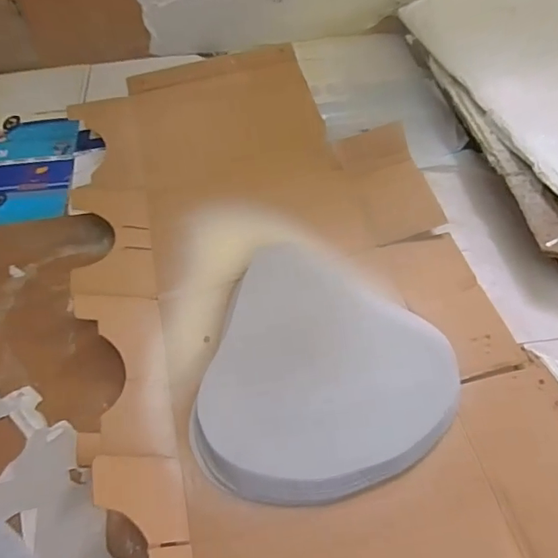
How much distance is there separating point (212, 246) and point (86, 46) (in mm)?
671

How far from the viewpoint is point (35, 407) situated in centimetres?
66.8

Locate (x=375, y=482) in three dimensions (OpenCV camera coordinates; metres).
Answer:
(0.115, 0.243, 0.579)

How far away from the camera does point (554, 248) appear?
0.698 meters

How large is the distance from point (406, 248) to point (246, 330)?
11.83 inches

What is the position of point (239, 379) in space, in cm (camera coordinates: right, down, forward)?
(-4.9, 12.6, 60.9)

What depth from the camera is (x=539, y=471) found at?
0.587 m

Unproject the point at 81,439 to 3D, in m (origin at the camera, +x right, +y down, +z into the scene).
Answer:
(-0.243, 0.198, 0.597)

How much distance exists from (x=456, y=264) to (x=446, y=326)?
4.28 inches

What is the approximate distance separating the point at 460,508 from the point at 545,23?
934mm

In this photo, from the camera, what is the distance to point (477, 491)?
577 millimetres

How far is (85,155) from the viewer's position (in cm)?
95.2

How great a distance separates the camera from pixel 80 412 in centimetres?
66.3

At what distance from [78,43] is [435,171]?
85.4cm

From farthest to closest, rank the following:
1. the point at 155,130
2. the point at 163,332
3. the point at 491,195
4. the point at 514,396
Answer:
the point at 155,130, the point at 491,195, the point at 163,332, the point at 514,396

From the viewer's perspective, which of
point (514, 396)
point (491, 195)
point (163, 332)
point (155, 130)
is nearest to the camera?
point (514, 396)

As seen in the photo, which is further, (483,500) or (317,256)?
(317,256)

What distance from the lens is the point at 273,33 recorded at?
3.664 ft

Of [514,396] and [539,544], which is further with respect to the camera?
[514,396]

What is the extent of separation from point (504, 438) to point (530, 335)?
162 millimetres

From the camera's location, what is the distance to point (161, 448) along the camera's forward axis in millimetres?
615

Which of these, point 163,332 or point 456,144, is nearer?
point 163,332

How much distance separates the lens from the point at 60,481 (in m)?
0.604
